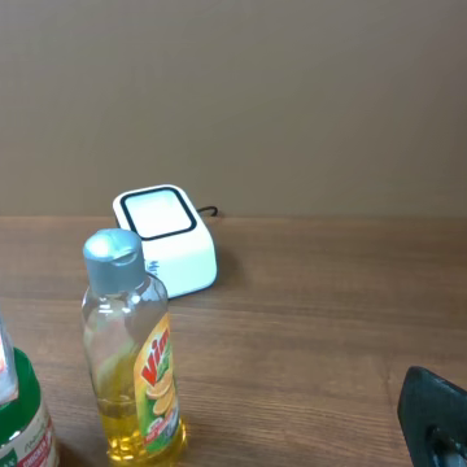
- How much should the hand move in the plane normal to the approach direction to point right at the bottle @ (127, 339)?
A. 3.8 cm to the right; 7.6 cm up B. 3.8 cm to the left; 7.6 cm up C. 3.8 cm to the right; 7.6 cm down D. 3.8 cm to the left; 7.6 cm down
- D
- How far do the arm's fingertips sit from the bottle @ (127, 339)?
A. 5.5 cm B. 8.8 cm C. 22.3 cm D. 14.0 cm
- D
